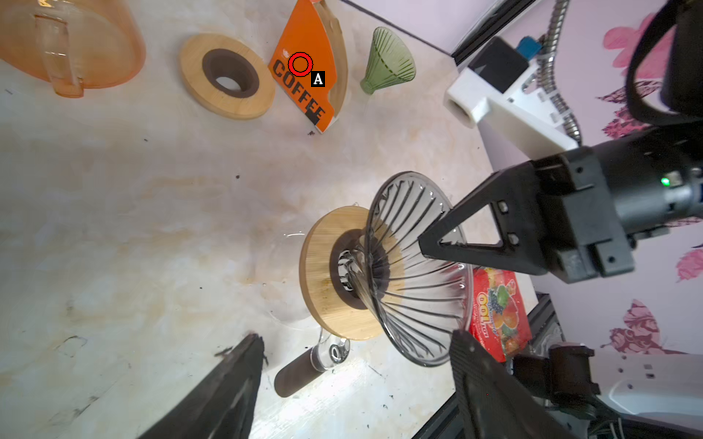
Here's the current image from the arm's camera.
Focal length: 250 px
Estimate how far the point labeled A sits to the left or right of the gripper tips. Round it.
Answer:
0.07 meters left, approximately.
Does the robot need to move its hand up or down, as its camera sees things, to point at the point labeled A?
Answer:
Up, in its own frame.
